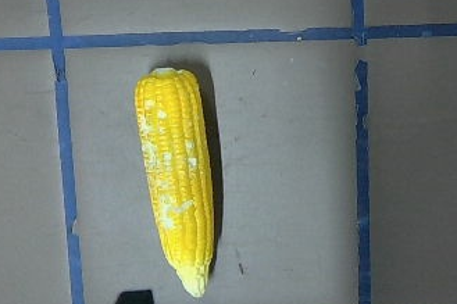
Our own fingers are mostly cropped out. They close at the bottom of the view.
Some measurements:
What's the left-right, up-down, front-back correction to get the jaws on the corn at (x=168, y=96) (m)?
0.109 metres to the left, 0.004 metres up and 0.314 metres forward
